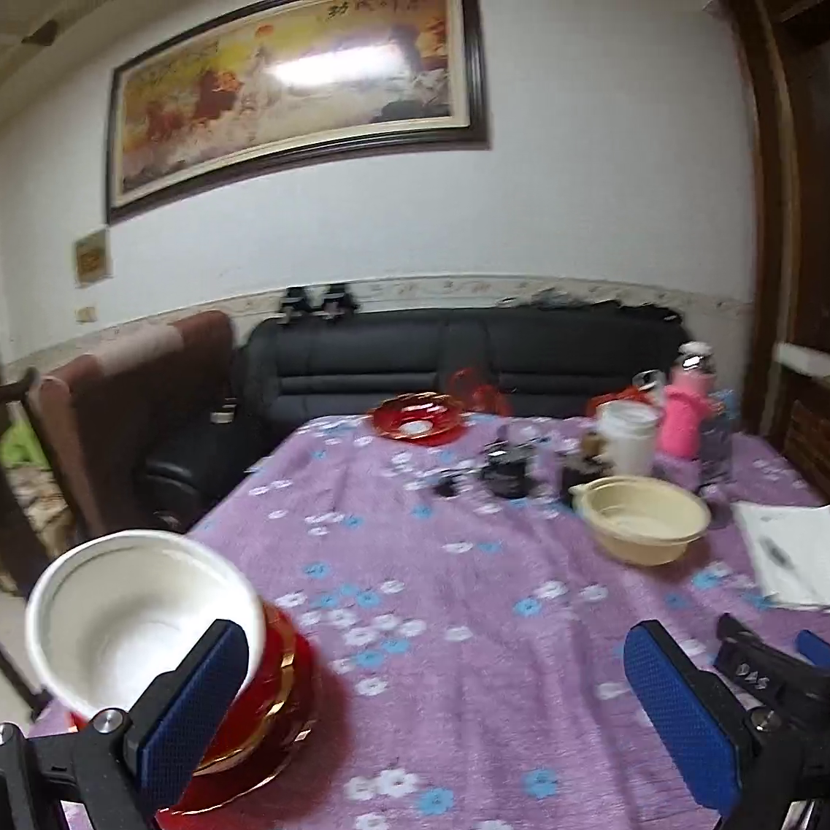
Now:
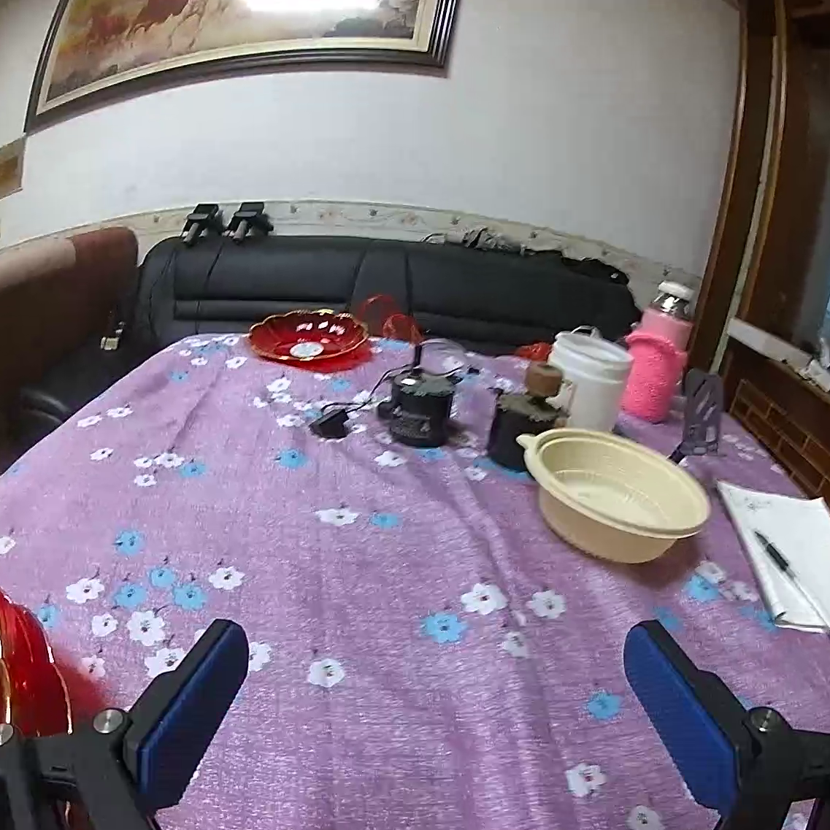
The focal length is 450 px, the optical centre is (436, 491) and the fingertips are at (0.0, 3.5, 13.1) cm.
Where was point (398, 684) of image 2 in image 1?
[501, 638]
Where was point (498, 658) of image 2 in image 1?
[560, 621]
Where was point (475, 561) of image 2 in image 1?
[548, 569]
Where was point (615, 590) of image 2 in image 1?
[641, 584]
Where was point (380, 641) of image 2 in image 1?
[490, 616]
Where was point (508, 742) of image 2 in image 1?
[564, 664]
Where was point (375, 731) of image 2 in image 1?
[487, 663]
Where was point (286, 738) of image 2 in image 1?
[436, 670]
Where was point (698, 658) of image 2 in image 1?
[701, 626]
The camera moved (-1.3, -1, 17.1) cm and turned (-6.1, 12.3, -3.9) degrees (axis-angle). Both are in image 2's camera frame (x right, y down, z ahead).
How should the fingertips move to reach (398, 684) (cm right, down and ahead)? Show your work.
In image 1: (501, 638)
Lens distortion: small
Corrected for the turn = (501, 638) rotated by (6.1, -12.3, 3.9) degrees = (395, 586)
Disparity in y = 586 - 684 = -98 px
Pixels from centre = 586 - 491 = 95 px
Depth = (focal length * move down - pixels from centre * move ahead) / disparity = (450 * (-1) - 95 * 17.1) / (-98) = (-450 - 1624.5) / (-98) = -2074.5 / (-98) = 21.2 cm
Right of the camera ~ -1.9 cm
Down from the camera ~ 9.7 cm
From the fingertips = (right, down, depth) - fingertips = (-1.9, 9.7, 21.2) - (0.0, 3.5, 13.1) = (-1.9, 6.2, 8.1) cm
Is that point where the fingertips would close? no
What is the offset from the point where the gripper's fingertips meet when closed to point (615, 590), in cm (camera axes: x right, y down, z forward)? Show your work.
In image 1: (641, 584)
Lens distortion: too large to triangulate
Depth by eye ~ 28.0 cm
Right of the camera ~ 12.0 cm
Down from the camera ~ 6.6 cm
From the fingertips = (right, down, depth) - fingertips = (12.0, 6.6, 28.0) - (0.0, 3.5, 13.1) = (12.0, 3.1, 14.9) cm
Is that point where the fingertips would close? no
